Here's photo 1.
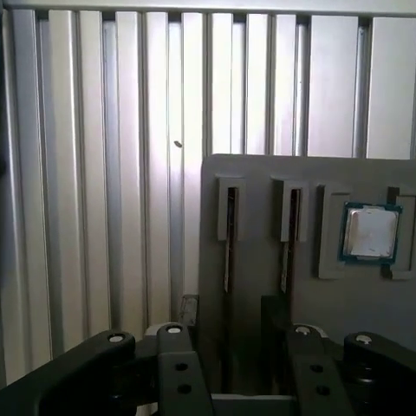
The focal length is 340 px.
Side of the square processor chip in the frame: right.
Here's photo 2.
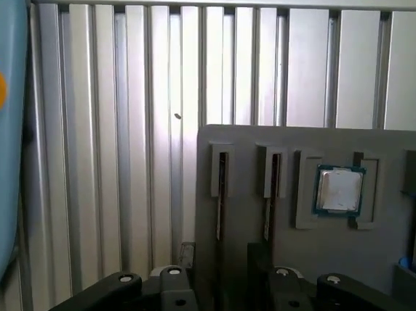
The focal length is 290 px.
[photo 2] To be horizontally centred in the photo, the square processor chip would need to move left.
